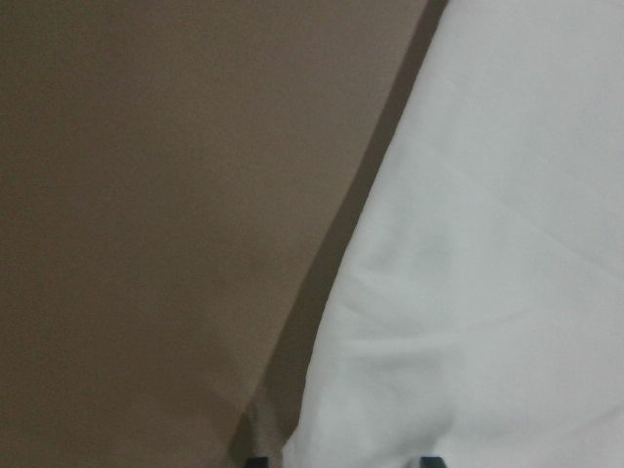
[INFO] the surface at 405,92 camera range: 17 cm
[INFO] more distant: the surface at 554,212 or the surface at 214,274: the surface at 554,212
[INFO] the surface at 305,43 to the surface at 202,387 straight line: 12 cm
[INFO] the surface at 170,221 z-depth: 15 cm
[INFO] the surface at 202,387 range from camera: 15 cm
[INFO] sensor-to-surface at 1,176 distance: 14 cm
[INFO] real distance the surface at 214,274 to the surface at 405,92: 10 cm
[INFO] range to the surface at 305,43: 16 cm
